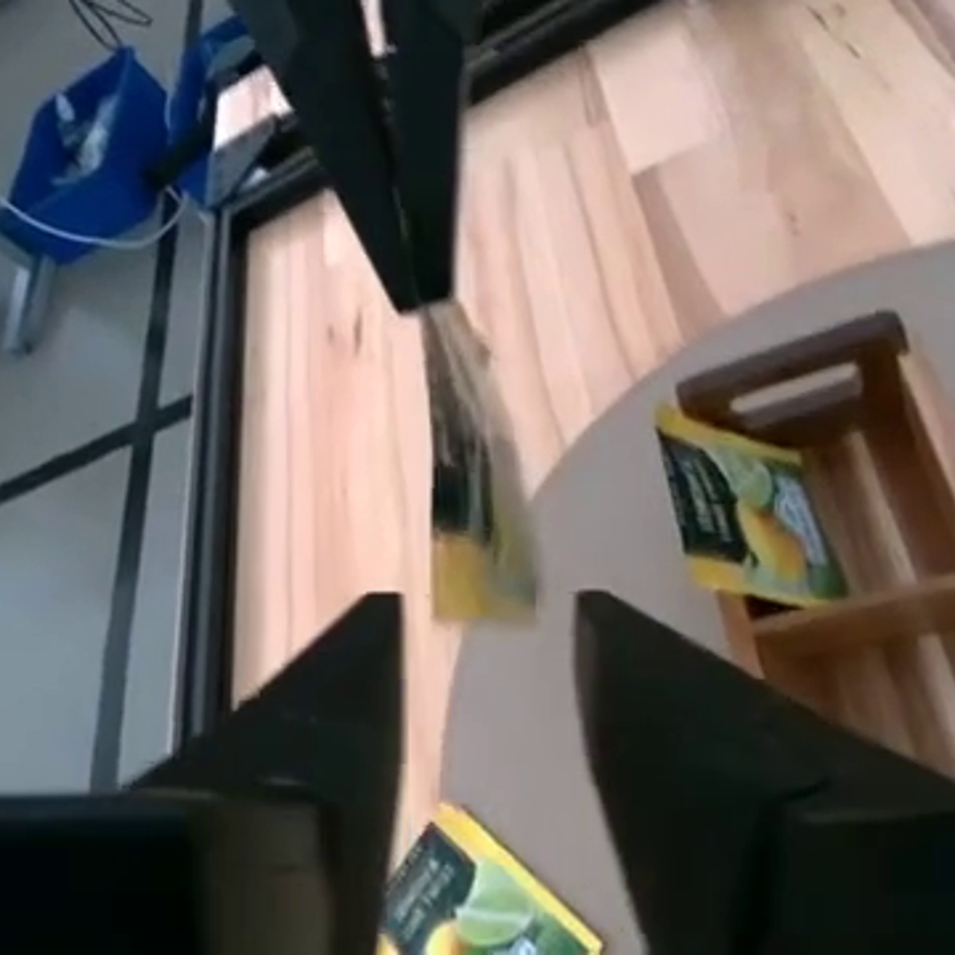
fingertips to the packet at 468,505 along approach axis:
0.013 meters
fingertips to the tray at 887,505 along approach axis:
0.175 meters
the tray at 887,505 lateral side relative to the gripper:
right
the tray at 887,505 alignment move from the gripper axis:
right by 0.150 meters, down by 0.050 meters
